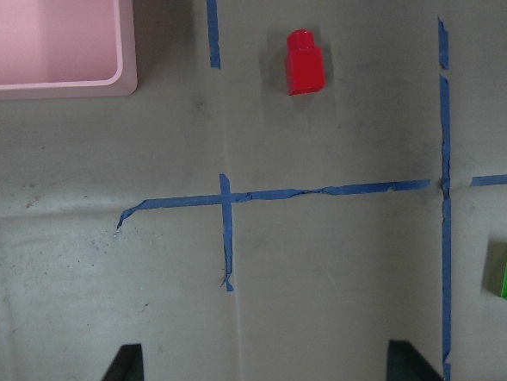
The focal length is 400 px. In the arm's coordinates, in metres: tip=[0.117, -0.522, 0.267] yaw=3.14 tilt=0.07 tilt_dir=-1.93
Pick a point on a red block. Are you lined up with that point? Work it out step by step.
Red block: at (305, 59)
Spot straight below the gripper: (239, 249)
Error right in the image ~ 0.066 m
Error up in the image ~ 0.187 m
Image right, in the arm's axes = (cos(yaw), sin(yaw)) = (cos(3.14), sin(3.14)) = (-1.000, 0.002)
Image up, in the arm's axes = (-sin(yaw), cos(yaw)) = (-0.002, -1.000)
Move = error right * image right + error up * image up = 0.066 * (-1.000, 0.002) + 0.187 * (-0.002, -1.000) = (-0.066, -0.187) m
Goal = tip + move = (0.117, -0.522) + (-0.066, -0.187) = (0.051, -0.709) m
Length of the move = sqrt((-0.066)**2 + (-0.187)**2) = 0.198 m
Lined up (within 0.02 m)? 0.198 >= 0.02, so no
